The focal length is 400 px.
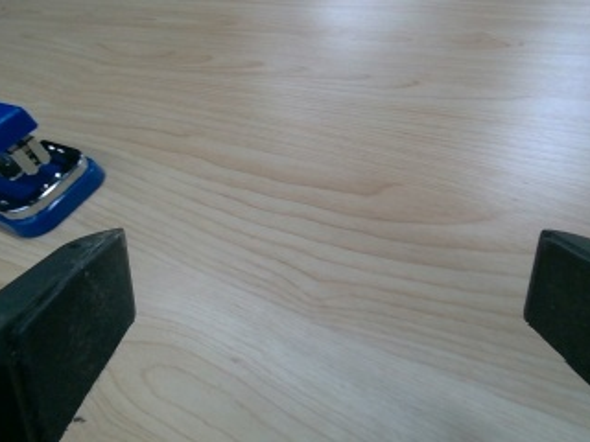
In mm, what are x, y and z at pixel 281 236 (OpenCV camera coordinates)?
(-6, 7, 188)

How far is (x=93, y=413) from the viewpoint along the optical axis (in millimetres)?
145

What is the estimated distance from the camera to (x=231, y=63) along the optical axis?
0.315 meters

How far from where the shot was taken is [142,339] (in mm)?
162

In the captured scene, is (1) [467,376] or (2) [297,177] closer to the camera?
(1) [467,376]

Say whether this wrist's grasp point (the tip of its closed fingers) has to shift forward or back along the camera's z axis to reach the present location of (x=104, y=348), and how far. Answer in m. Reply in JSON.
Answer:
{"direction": "back", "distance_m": 0.032}

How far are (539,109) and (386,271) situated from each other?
0.141 metres

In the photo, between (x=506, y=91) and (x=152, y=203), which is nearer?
(x=152, y=203)

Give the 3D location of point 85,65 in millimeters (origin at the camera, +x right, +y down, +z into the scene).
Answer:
(-185, -138, 353)

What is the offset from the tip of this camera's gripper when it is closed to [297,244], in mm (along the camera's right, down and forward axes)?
(-8, 4, 72)

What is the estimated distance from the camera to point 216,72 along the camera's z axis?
0.307 meters

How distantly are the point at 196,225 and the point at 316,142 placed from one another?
3.30 inches

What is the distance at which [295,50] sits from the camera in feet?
1.028

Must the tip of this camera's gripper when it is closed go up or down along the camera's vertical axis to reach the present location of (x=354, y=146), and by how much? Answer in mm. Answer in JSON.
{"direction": "up", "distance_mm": 48}

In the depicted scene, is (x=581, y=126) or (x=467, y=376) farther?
(x=581, y=126)

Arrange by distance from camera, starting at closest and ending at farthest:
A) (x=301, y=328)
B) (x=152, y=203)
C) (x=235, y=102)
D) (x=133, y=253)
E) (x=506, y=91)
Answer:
(x=301, y=328)
(x=133, y=253)
(x=152, y=203)
(x=506, y=91)
(x=235, y=102)

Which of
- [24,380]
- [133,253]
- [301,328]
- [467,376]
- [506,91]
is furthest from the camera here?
[506,91]

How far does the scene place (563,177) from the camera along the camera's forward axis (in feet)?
0.615

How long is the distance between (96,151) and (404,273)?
208mm

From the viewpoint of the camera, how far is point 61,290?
0.218 ft

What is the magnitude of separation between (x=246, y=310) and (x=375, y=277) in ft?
0.180

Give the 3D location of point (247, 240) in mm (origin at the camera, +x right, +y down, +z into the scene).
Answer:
(-22, 9, 190)

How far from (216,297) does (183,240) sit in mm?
40

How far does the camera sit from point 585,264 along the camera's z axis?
2.95 inches

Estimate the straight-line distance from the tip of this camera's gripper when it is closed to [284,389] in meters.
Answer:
0.061

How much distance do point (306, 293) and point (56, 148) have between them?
6.75 inches

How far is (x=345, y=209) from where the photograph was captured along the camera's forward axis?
194 millimetres
